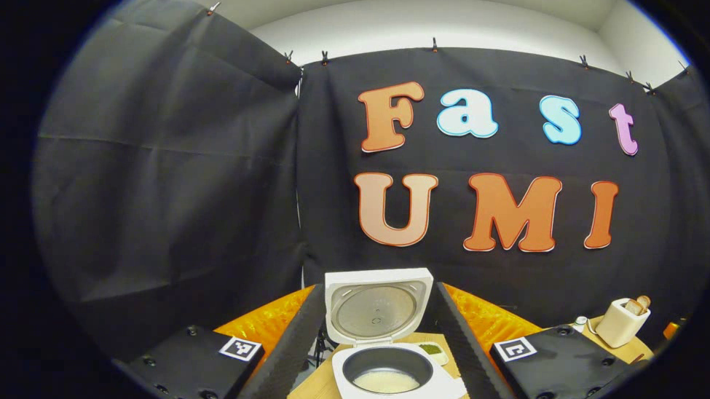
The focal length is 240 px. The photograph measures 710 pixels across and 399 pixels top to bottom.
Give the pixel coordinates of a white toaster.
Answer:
[620, 322]

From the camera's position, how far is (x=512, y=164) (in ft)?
2.265

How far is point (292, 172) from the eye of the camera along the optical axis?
1.030 metres

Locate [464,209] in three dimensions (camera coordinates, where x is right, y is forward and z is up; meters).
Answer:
(0.390, 0.763, -0.043)

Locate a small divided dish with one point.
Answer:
[431,349]

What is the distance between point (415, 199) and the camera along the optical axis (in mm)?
843

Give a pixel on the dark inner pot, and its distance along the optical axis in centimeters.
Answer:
(389, 364), 46.3 centimeters

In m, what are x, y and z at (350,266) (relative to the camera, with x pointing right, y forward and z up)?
(-0.024, 0.995, -0.336)

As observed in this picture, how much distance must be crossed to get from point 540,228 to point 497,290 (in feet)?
0.992

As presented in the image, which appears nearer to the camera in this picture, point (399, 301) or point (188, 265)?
point (399, 301)

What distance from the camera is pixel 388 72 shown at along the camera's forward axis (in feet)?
3.027

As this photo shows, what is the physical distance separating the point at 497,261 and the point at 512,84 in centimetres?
80.8

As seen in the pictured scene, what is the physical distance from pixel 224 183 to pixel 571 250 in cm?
125.7

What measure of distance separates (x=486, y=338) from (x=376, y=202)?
0.846 m

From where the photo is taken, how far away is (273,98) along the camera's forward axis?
916 mm

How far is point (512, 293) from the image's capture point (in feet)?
2.152

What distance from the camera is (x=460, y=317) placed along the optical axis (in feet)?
0.319

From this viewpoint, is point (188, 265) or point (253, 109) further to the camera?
point (253, 109)

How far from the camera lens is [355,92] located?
985mm

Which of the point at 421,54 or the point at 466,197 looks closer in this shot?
the point at 466,197
